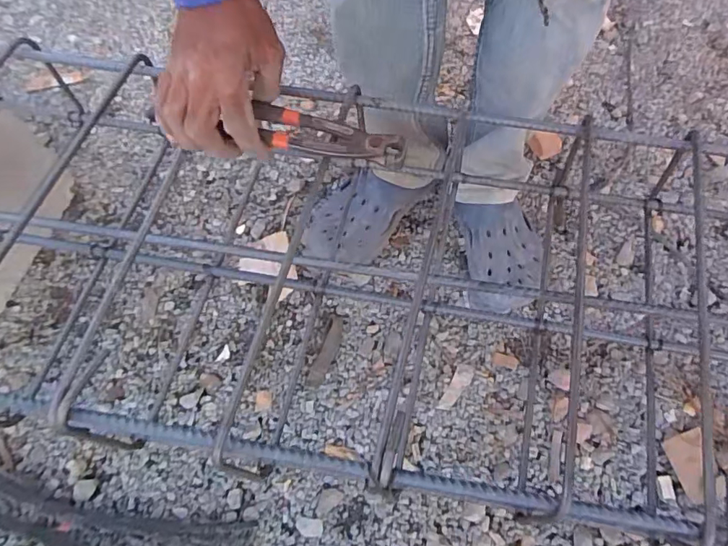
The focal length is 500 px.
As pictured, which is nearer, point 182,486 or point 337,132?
point 337,132

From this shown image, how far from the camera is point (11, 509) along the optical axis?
632 mm

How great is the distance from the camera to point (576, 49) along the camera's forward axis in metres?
0.512

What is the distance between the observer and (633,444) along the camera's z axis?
0.610 metres

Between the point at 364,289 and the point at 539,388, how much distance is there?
0.916ft

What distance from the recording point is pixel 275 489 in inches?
24.68

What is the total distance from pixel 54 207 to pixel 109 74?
1.031 ft

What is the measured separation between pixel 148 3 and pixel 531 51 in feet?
2.807

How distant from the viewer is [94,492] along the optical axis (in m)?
0.640

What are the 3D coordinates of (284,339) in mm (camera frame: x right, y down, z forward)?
(-108, 92, 713)

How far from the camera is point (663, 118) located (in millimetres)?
809

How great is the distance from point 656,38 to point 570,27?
0.553 m

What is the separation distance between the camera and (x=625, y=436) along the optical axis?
2.012ft

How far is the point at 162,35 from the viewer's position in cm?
98.1

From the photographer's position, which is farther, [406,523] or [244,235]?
[244,235]

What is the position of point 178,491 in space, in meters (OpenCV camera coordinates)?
(-0.222, 0.265, 0.632)

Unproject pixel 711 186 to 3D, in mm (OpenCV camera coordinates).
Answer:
(562, -140, 758)

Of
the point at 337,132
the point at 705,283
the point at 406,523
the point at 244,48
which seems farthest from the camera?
the point at 705,283

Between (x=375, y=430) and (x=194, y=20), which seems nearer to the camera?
(x=194, y=20)

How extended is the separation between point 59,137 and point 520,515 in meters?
0.908

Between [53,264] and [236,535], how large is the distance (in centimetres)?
47.5

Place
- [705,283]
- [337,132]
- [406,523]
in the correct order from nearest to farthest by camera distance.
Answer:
[337,132], [406,523], [705,283]

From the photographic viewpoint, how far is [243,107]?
400mm
